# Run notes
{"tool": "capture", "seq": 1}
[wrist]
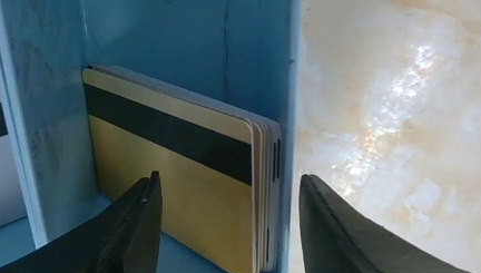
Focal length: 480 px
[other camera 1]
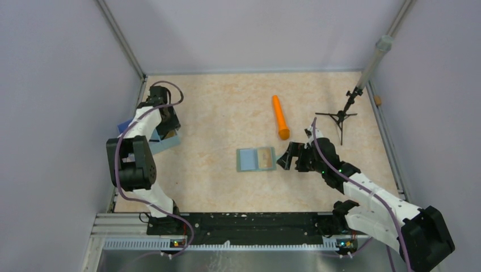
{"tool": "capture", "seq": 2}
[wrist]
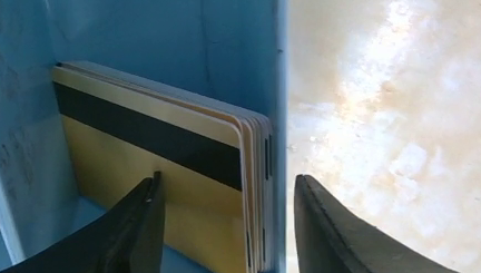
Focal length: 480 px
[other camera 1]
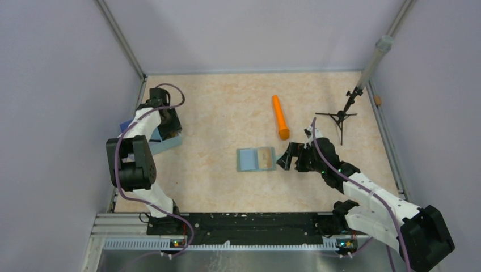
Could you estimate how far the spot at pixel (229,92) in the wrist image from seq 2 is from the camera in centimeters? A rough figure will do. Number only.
19
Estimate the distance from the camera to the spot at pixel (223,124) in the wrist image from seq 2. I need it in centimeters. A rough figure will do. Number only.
13
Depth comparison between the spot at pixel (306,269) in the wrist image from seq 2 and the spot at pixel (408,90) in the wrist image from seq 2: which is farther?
spot at pixel (408,90) in the wrist image from seq 2
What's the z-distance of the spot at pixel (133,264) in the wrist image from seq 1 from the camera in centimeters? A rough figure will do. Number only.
10
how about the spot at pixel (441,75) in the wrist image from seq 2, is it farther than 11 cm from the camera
Yep.
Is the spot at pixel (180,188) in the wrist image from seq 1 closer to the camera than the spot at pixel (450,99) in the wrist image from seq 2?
Yep.
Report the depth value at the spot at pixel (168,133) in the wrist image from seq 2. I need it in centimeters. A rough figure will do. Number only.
14
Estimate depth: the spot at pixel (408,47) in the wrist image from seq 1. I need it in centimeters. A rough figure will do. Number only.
19
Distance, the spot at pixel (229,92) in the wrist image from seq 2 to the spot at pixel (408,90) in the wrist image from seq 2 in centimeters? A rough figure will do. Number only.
7
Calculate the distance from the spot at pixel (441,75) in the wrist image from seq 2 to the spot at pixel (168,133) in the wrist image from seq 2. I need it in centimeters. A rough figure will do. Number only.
12
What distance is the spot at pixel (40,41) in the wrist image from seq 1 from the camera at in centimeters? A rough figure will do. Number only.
14
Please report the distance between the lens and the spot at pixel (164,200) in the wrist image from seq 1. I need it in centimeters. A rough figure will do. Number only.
17
